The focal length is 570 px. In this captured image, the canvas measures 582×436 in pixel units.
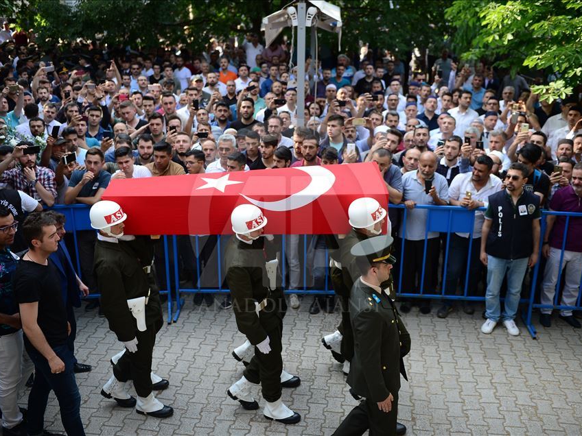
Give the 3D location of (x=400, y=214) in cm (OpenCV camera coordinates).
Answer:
(119, -3, 616)

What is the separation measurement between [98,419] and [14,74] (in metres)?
10.7

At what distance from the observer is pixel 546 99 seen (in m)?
7.36

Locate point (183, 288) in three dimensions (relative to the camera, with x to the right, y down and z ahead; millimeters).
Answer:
(-1196, 791, 6328)

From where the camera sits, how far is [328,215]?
4.25 metres

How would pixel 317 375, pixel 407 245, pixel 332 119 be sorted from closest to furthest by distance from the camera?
pixel 317 375, pixel 407 245, pixel 332 119

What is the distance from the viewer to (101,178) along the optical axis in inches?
242

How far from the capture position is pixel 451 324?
19.7 ft

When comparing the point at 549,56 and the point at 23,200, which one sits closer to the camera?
the point at 23,200

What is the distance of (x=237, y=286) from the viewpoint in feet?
13.7

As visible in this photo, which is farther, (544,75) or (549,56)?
(544,75)

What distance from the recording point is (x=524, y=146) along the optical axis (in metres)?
6.03

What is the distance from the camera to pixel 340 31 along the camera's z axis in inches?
306

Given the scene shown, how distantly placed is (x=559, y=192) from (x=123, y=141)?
5.06 metres

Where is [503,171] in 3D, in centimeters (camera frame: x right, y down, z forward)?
(253, -55, 679)

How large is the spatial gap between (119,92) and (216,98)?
2.56 m

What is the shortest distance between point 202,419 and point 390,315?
74.1 inches

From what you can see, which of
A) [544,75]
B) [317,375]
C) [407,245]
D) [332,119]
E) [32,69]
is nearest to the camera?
[317,375]

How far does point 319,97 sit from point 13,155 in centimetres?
619

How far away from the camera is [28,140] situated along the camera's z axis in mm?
6483

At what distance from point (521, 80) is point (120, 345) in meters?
9.22

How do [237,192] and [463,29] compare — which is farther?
[463,29]

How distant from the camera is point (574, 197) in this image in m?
5.75
